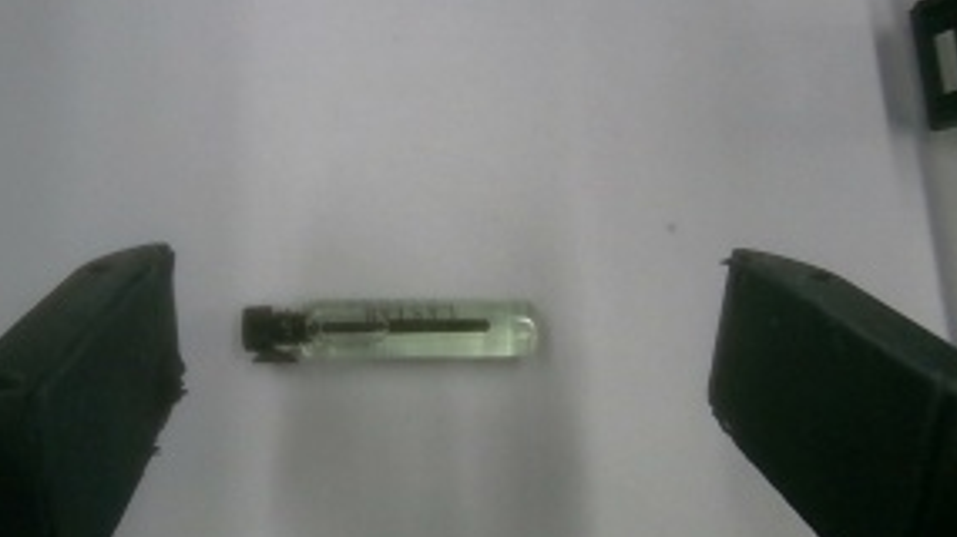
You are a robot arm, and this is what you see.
Query: Checking: how far is the small green glassy tube from my camera right now? Round it. Don't use digits.
Result: Thirteen centimetres
Query: Jaw opening for the small green glassy tube? Round it. Don't use digits.
Result: One centimetre
Query: Longest visible extent of the small green glassy tube? Round it. Don't use digits.
Result: Five centimetres
